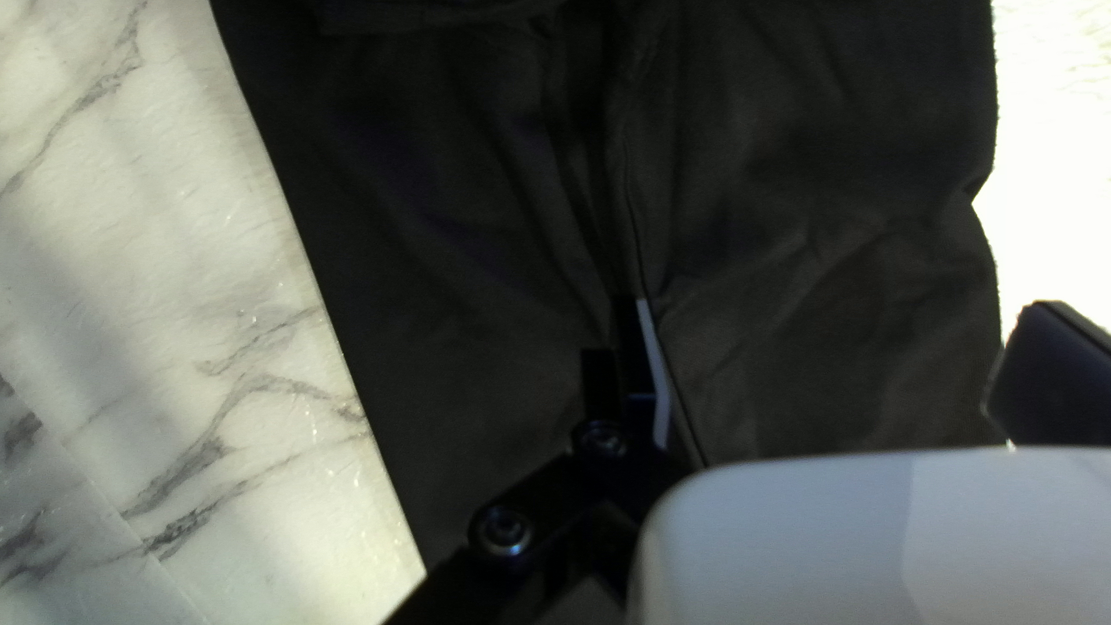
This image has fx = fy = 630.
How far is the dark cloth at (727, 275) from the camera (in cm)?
22.5
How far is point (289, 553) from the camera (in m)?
0.292
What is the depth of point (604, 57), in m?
0.201
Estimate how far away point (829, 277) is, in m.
0.221
